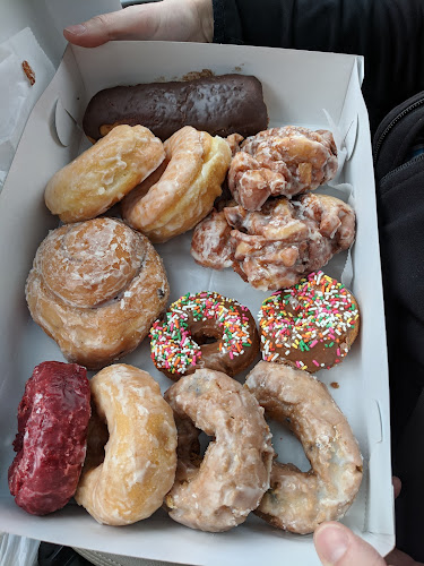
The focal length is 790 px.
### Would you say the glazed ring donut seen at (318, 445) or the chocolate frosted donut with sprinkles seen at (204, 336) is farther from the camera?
The chocolate frosted donut with sprinkles, by depth.

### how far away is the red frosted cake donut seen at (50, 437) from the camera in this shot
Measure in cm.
I'd say 42.1 cm.

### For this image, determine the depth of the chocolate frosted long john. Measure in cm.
I'd estimate 54.2 cm.

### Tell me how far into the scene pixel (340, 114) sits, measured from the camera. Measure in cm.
That's 58.0 cm.

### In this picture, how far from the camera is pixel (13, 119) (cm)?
It's 50.4 cm away.

